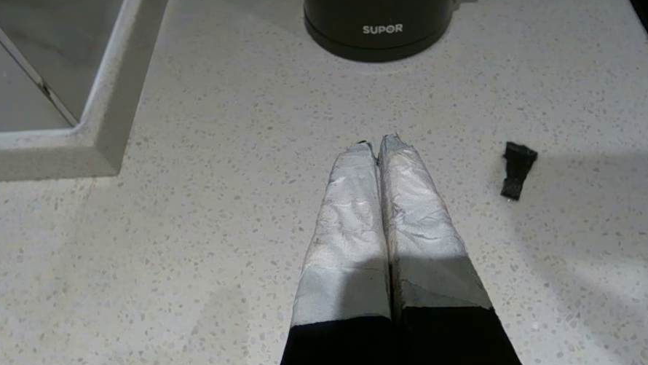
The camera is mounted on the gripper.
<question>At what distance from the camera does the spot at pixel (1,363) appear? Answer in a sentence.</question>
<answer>Relative to the camera, the spot at pixel (1,363) sits at a depth of 12.1 inches.</answer>
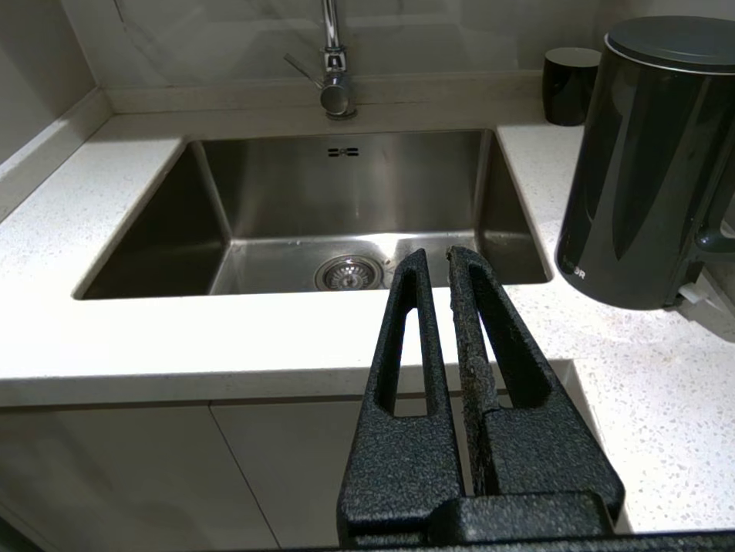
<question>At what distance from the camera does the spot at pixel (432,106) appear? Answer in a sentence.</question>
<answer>Relative to the camera, the spot at pixel (432,106) sits at a depth of 32.6 inches.</answer>
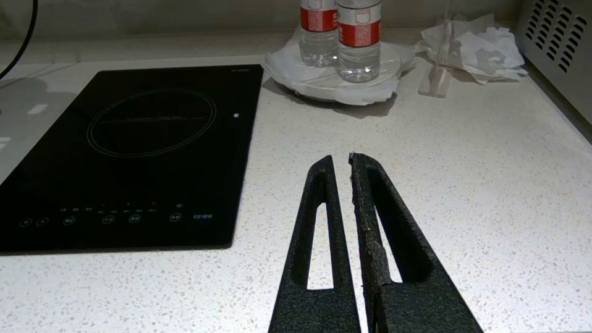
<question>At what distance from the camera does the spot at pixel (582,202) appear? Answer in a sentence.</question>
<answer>Relative to the camera, the spot at pixel (582,202) sits at a depth of 17.5 inches.</answer>
